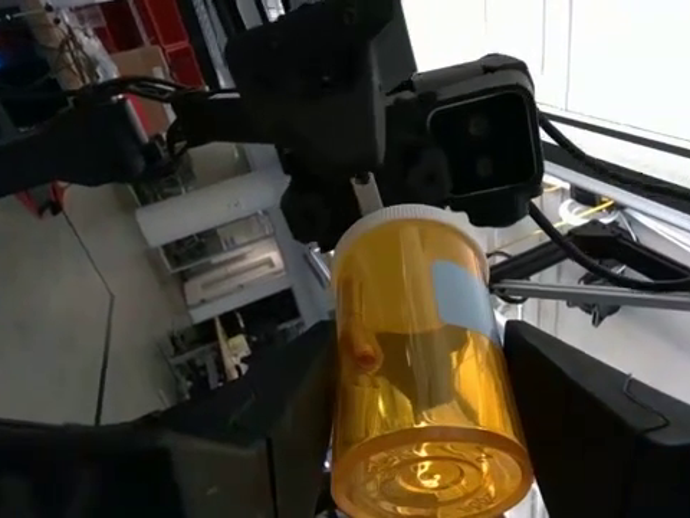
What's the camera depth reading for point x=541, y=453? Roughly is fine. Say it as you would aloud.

Eighty-one millimetres.

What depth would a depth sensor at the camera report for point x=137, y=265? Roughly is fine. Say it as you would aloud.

Five thousand four hundred eighty-nine millimetres.

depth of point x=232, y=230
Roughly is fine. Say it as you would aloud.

Six thousand two hundred eighty-two millimetres.

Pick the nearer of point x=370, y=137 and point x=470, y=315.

Point x=470, y=315.

